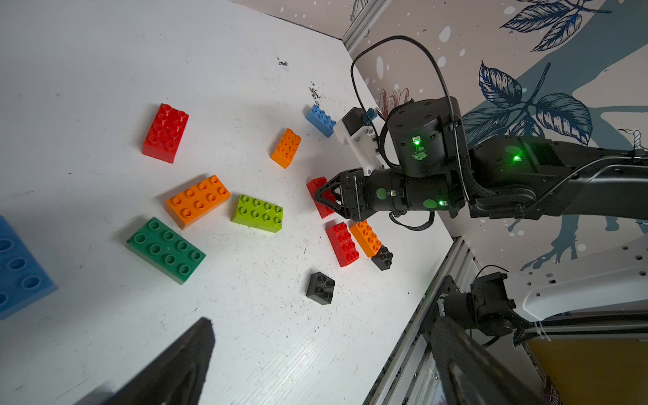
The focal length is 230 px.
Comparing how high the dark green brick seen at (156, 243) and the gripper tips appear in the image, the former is higher.
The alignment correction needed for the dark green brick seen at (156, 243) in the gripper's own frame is 6.3 in left and 1.9 in down.
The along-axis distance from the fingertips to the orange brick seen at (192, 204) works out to 6.4 in.
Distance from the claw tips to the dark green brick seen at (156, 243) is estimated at 8.0 in.
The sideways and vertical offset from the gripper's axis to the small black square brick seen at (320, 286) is 0.1 in left and 6.2 in down.
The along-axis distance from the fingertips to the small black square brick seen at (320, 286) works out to 6.7 in.
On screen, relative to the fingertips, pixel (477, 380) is lower.
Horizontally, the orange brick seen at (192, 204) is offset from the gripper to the left.
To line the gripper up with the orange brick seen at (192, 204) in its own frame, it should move 5.8 in left and 1.4 in down.
